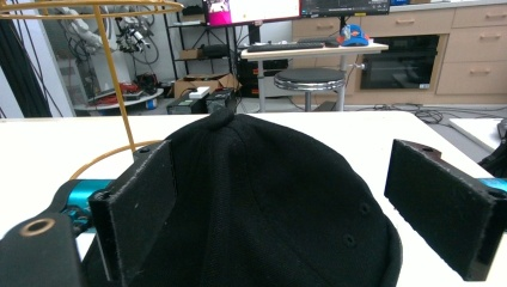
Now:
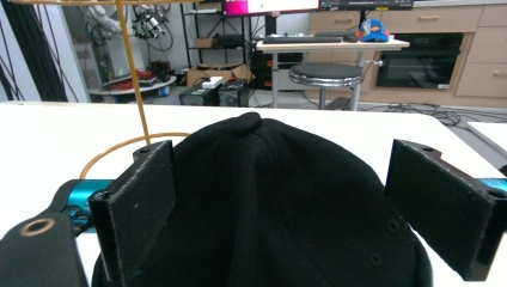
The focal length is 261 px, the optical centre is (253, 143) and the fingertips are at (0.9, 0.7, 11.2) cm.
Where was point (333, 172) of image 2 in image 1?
[306, 160]
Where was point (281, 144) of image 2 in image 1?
[252, 135]
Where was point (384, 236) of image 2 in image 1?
[357, 218]
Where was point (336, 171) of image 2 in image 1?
[309, 159]
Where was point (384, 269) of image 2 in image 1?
[357, 248]
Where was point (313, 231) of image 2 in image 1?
[289, 215]
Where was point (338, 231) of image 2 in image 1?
[313, 214]
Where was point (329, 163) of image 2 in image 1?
[302, 151]
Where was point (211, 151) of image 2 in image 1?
[189, 147]
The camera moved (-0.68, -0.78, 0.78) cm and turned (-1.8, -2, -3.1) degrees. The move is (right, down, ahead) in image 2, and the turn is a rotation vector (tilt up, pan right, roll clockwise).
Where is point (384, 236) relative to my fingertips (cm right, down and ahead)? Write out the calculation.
Match in image 1: (357, 218)
Lens distortion: small
With the camera's turn undone = (357, 218) rotated by (1.8, 2, 3.1) degrees = (363, 216)
Parallax in x = 363 - 384 = -21 px
Pixels from centre = 363 - 253 = 110 px
Depth = (focal length * move right - pixels from centre * move ahead) / parallax = (261 * (-0.68) - 110 * 0.78) / (-21) = (-177.48 - 85.8) / (-21) = -263.28 / (-21) = 12.5 cm
Right of the camera = (x - centre x) * depth / focal length = (384 - 253) * 12.5 / 261 = 6.3 cm
Down from the camera = (y - centre y) * depth / focal length = (236 - 143) * 12.5 / 261 = 4.5 cm
From the fingertips = (right, down, depth) - fingertips = (6.3, 4.5, 12.5) - (0.9, 0.7, 11.2) = (5.4, 3.8, 1.3) cm
Would the fingertips close on that exact spot? no
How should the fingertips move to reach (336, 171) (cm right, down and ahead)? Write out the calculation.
Match in image 1: (309, 159)
Lens distortion: small
With the camera's turn undone = (309, 159) rotated by (1.8, 2, 3.1) degrees = (318, 154)
Parallax in x = 318 - 336 = -18 px
Pixels from centre = 318 - 253 = 65 px
Depth = (focal length * move right - pixels from centre * move ahead) / parallax = (261 * (-0.68) - 65 * 0.78) / (-18) = (-177.48 - 50.7) / (-18) = -228.18 / (-18) = 12.7 cm
Right of the camera = (x - centre x) * depth / focal length = (336 - 253) * 12.7 / 261 = 4.0 cm
Down from the camera = (y - centre y) * depth / focal length = (171 - 143) * 12.7 / 261 = 1.4 cm
From the fingertips = (right, down, depth) - fingertips = (4.0, 1.4, 12.7) - (0.9, 0.7, 11.2) = (3.1, 0.7, 1.5) cm
Would the fingertips close on that exact spot? maybe
